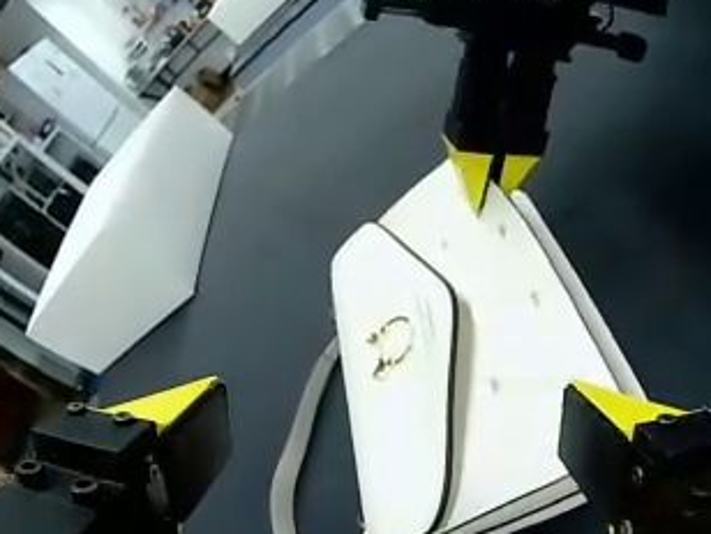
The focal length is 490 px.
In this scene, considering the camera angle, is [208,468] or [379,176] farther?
[379,176]

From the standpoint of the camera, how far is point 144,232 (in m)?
0.567

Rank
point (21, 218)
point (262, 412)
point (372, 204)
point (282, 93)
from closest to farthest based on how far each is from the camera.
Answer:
point (262, 412) < point (372, 204) < point (282, 93) < point (21, 218)

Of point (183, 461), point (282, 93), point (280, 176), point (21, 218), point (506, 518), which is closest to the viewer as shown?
point (183, 461)

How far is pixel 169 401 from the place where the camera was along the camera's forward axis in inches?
4.03

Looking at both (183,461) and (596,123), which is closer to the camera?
(183,461)

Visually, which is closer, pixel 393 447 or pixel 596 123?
pixel 393 447

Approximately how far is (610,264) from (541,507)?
13.6cm

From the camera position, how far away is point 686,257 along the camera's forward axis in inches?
8.14

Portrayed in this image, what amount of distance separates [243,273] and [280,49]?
0.813 meters

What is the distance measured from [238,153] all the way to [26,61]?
4.404 meters

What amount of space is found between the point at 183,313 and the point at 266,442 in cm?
28.2

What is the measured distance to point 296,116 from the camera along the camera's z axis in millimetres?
676

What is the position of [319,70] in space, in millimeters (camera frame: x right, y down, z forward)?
(-60, -307, 726)

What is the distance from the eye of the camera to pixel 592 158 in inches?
11.09

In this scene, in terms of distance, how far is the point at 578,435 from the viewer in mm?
99

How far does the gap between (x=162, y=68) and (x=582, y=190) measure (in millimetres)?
5442

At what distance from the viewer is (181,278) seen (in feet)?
1.928

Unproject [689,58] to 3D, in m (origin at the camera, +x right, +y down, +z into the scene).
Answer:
(0.227, -0.138, 0.255)

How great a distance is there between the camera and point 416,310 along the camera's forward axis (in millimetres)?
237

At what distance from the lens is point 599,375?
6.33 inches

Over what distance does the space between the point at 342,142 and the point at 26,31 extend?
5466 millimetres

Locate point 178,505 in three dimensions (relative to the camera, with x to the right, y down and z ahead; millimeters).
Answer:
(-38, 51, 90)
